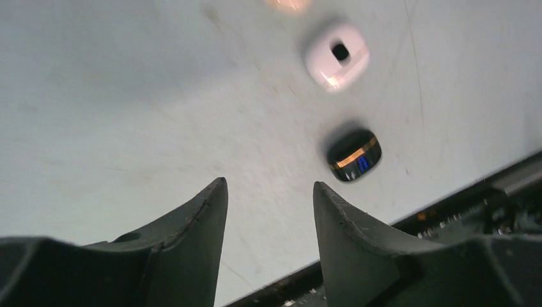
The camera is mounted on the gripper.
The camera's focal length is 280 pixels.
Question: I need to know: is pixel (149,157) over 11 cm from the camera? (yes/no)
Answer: yes

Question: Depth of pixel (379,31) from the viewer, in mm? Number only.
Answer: 251

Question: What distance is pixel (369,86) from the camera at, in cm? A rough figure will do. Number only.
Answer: 26

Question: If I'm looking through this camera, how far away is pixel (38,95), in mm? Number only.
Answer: 199

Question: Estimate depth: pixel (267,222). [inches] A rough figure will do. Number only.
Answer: 11

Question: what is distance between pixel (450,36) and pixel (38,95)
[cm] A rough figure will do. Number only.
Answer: 37

